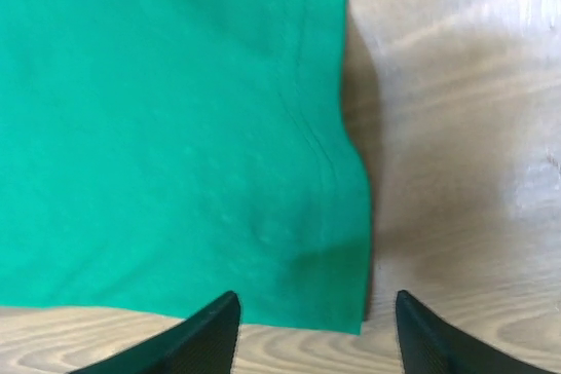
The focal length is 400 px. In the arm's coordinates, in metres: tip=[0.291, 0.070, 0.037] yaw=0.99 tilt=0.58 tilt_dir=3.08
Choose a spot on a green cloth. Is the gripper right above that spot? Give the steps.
Green cloth: pixel (181, 166)
Where the gripper would land: (334, 273)
Offset right in the image: about -0.067 m
Offset up in the image: about 0.042 m
Image right, in the arm's axes = (cos(yaw), sin(yaw)) = (cos(0.99), sin(0.99)) = (0.549, 0.836)
Image up, in the arm's axes = (-sin(yaw), cos(yaw)) = (-0.836, 0.549)
Move = offset right * image right + offset up * image up = -0.067 * (0.549, 0.836) + 0.042 * (-0.836, 0.549) = (-0.072, -0.033) m
Target = tip + move = (0.291, 0.070) + (-0.072, -0.033) = (0.219, 0.037) m
Distance to move = sqrt((-0.072)^2 + (-0.033)^2) = 0.079 m
Lined up (within 0.02 m)? 0.079 >= 0.02, so no
